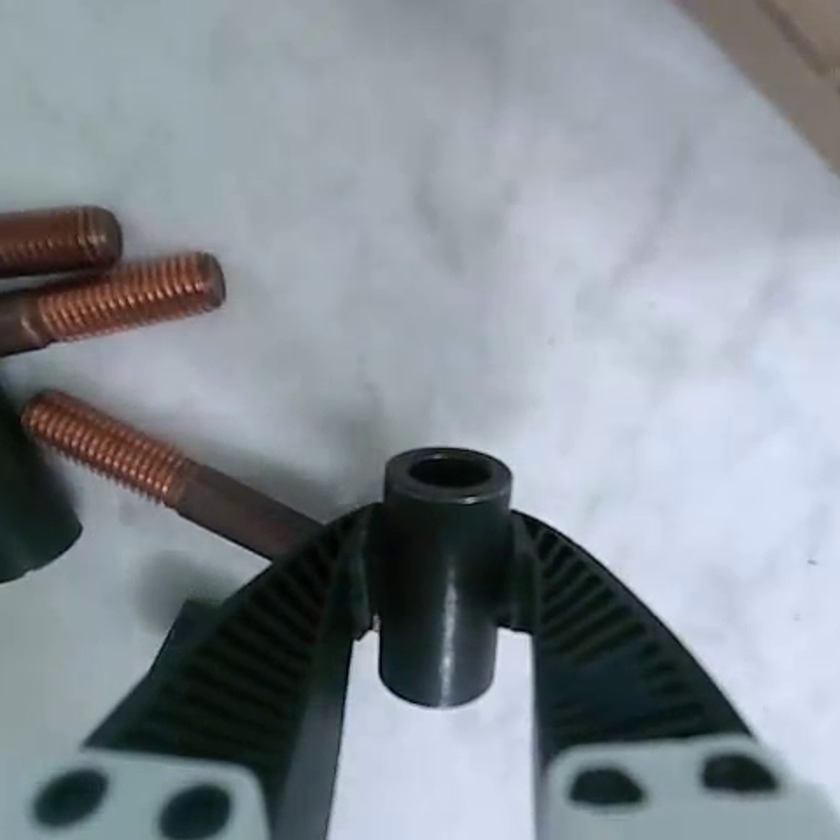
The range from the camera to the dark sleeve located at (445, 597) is 5 inches.
